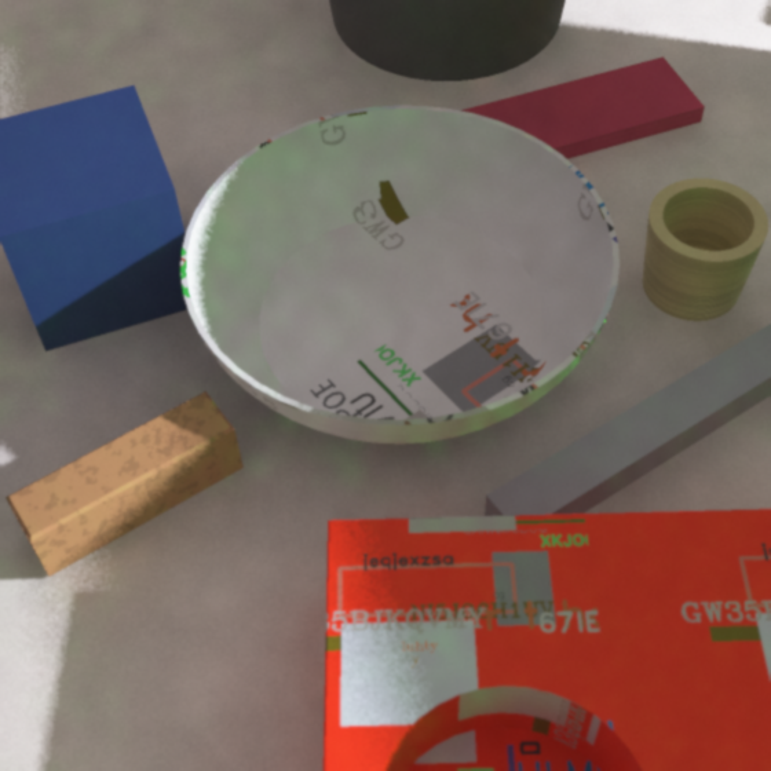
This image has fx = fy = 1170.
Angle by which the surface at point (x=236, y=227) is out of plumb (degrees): 30°
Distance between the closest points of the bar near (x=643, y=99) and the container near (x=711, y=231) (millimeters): 47 millimetres
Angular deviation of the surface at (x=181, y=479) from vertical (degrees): 0°
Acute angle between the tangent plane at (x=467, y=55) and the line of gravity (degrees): 7°
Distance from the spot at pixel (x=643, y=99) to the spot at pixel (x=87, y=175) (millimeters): 181 millimetres
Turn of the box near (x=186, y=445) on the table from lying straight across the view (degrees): 34°
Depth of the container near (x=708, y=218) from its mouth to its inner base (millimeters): 22 millimetres
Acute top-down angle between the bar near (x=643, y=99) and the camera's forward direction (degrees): 72°
